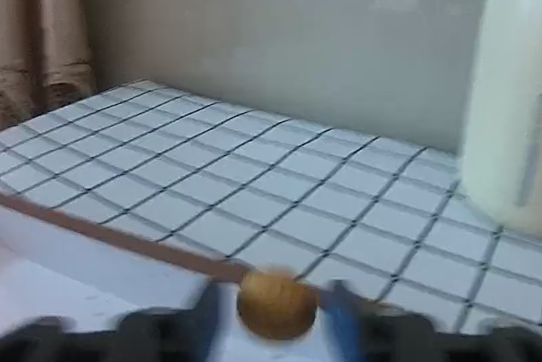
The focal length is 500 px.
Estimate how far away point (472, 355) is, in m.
0.09
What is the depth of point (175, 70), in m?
0.64
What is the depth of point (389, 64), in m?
0.48
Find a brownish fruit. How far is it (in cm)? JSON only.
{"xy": [278, 308], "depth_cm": 13.1}
